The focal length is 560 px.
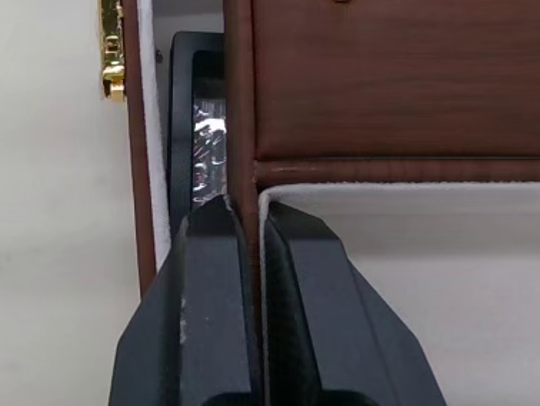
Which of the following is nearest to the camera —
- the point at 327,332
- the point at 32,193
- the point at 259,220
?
the point at 327,332

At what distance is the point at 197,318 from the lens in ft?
0.213

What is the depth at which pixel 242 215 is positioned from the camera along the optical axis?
0.298 feet

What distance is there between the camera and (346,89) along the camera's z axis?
0.325 feet

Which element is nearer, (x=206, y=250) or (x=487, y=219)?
(x=206, y=250)

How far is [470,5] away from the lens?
10.8cm

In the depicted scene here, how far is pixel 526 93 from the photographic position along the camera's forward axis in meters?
0.106

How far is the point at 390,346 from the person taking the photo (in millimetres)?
67

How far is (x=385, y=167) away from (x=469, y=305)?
36mm

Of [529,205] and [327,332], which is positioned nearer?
[327,332]

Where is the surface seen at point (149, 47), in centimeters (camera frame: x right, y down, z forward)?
(-2.5, -3.2, 11.2)

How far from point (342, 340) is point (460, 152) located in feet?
0.163

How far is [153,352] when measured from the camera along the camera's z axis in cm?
6.4

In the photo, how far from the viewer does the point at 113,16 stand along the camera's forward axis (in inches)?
4.79

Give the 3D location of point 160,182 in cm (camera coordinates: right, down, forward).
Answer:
(-2.0, -0.4, 10.1)

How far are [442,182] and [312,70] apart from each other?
3.0 centimetres

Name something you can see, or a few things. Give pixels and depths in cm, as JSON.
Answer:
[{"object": "black display case", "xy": [200, 147], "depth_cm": 14.9}]
